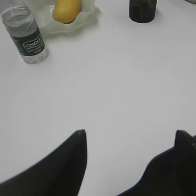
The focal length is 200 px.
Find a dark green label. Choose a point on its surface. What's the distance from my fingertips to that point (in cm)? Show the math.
Where the fingertips would meet: pixel (129, 143), depth ≈ 12.0 cm
Dark green label: pixel (29, 42), depth ≈ 42.0 cm
Forward = object depth - fingertip depth = 42.0 - 12.0 = 30.0 cm
Right of the fingertips ≈ -20.1 cm
Down from the fingertips ≈ -13.2 cm
Total distance = √(forward² + right² + down²) = √(30.0² + (-20.1)² + (-13.2)²) = 38.4 cm
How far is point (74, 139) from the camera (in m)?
0.103
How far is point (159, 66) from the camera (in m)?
0.472
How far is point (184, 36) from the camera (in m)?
0.545
